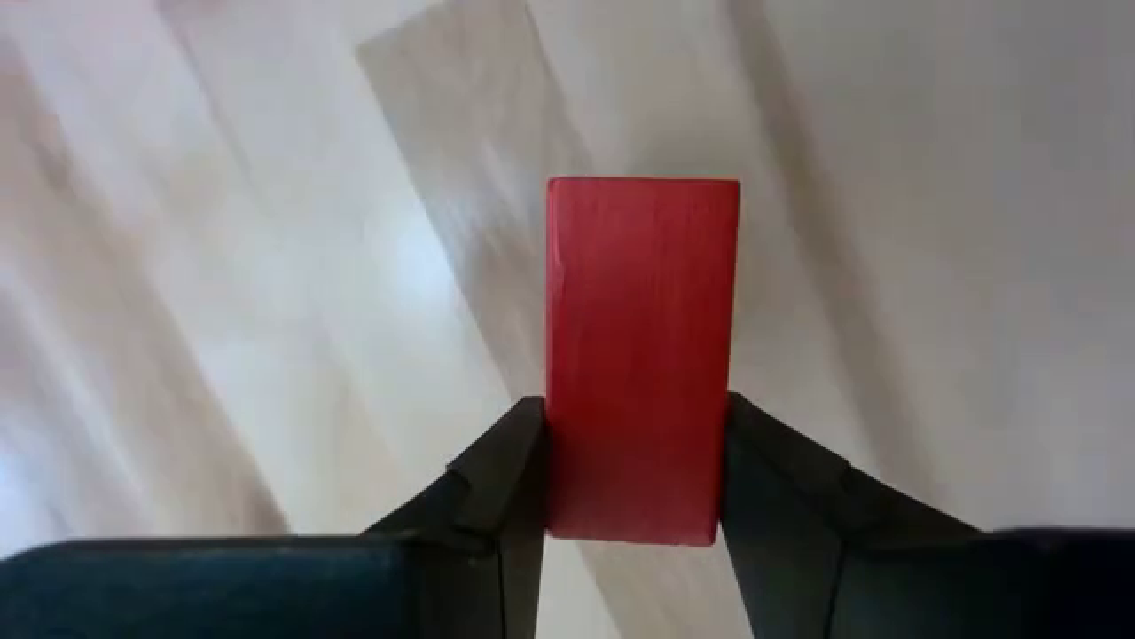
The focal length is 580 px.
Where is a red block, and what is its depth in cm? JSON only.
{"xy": [641, 231], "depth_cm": 9.0}
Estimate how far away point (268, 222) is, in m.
0.16
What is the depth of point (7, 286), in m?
0.17
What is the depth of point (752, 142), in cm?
14.3
